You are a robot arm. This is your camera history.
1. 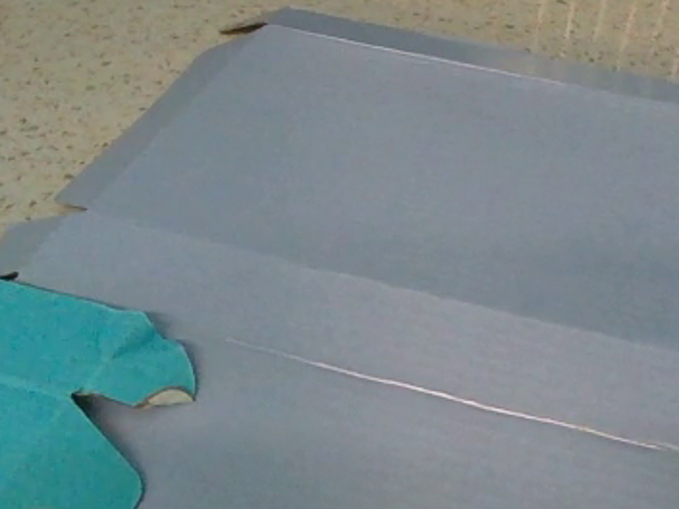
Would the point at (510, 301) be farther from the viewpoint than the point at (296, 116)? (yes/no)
No
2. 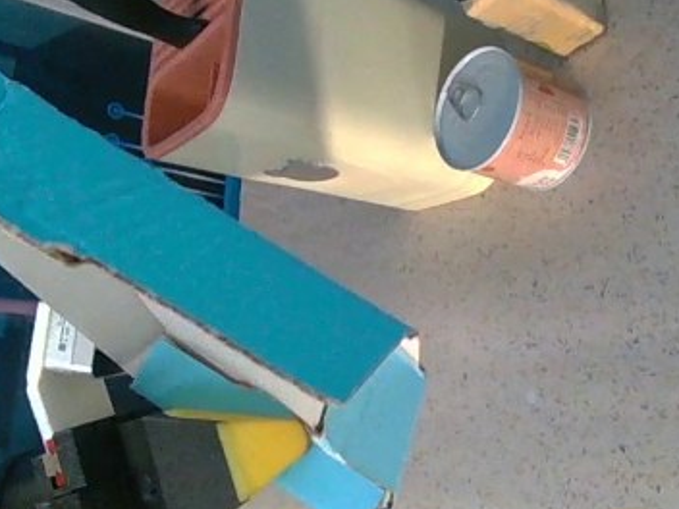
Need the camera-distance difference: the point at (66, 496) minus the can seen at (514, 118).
-10.4 cm
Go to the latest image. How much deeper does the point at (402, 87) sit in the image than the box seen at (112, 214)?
33.9 cm
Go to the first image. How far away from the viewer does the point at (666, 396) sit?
19.9 cm
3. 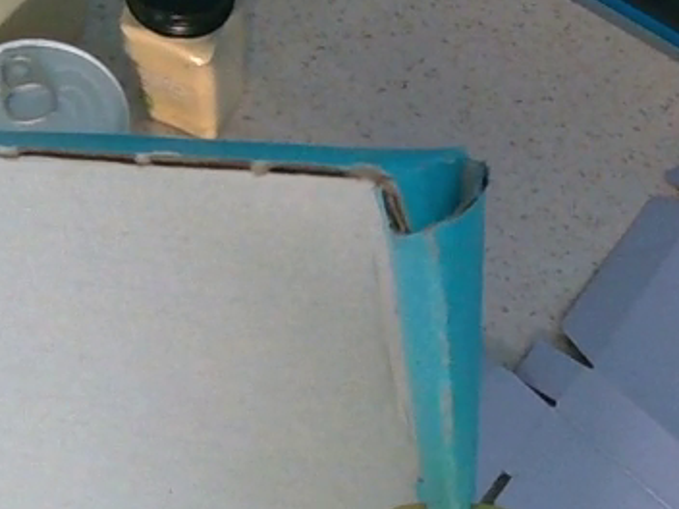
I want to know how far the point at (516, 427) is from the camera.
36.2 cm
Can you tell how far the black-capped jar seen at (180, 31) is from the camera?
31.9 cm
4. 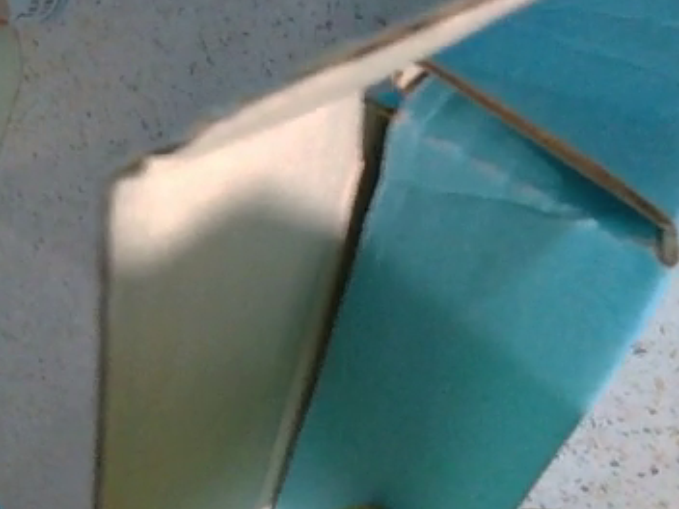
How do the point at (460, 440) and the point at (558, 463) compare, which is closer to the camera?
The point at (460, 440)
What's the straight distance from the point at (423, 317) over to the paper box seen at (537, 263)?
1.5 cm
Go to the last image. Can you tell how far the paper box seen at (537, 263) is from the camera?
6.9 cm
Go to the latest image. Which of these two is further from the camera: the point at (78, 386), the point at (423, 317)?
The point at (78, 386)
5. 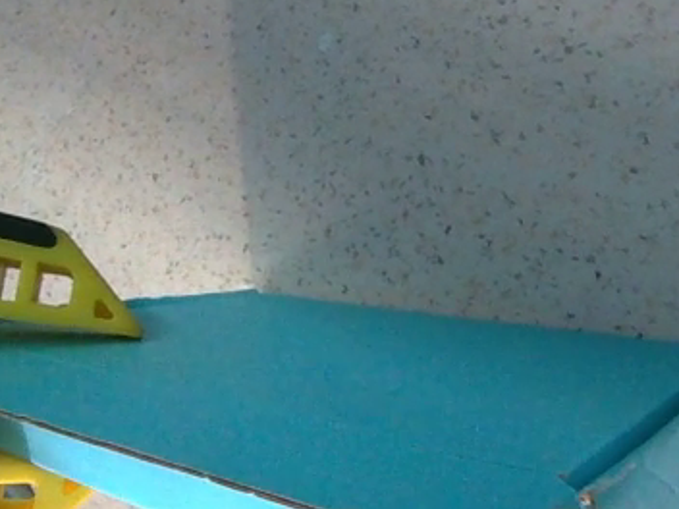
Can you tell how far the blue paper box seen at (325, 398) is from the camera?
17.4 cm
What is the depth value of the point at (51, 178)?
44.1 cm
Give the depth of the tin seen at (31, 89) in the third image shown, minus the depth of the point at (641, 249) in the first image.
10.2 cm
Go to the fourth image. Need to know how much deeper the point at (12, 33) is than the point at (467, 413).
27.7 cm
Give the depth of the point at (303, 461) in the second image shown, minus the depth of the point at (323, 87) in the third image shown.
-9.3 cm
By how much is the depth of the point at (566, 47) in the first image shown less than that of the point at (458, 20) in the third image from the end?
11.5 cm
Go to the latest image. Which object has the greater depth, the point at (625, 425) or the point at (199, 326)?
The point at (199, 326)
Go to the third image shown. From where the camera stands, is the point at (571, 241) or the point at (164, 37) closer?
The point at (164, 37)
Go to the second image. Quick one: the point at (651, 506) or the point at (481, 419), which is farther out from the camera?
The point at (481, 419)
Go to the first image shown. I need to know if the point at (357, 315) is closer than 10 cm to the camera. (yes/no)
No
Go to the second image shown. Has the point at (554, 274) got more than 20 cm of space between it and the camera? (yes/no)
Yes
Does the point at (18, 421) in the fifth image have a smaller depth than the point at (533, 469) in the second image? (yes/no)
Yes
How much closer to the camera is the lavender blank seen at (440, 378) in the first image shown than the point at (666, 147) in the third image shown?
23.3 cm
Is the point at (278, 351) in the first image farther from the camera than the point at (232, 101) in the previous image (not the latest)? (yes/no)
No
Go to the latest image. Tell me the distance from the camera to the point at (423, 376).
19.1 cm
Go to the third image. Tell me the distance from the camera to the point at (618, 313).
39.9 cm
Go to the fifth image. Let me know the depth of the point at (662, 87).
22.8 cm
